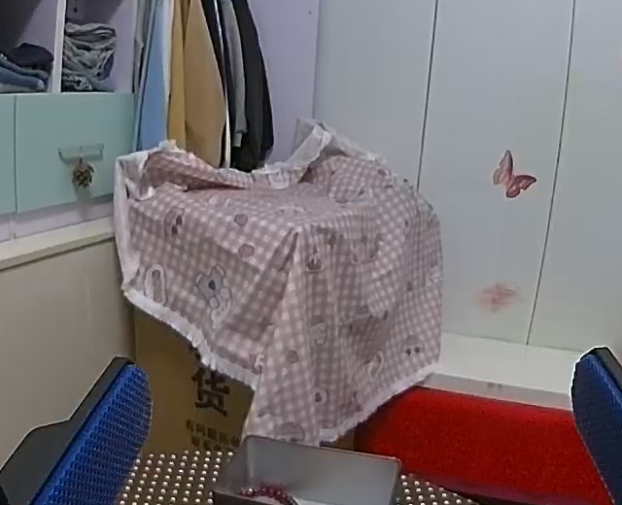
[request] I'm trying to tell which is farther from the camera, the spot at pixel x=83, y=481 or the spot at pixel x=49, y=40.
[reply] The spot at pixel x=49, y=40 lies farther out.
[request] distance camera the spot at pixel x=231, y=390
Measure in m.
[reply] Approximately 1.28 meters.
[request] Which one is closer up, the spot at pixel x=251, y=108 or the spot at pixel x=19, y=387?
[reply] The spot at pixel x=19, y=387 sits closer.
[request] Is the spot at pixel x=391, y=172 more in the foreground than the spot at pixel x=113, y=221?
[reply] No
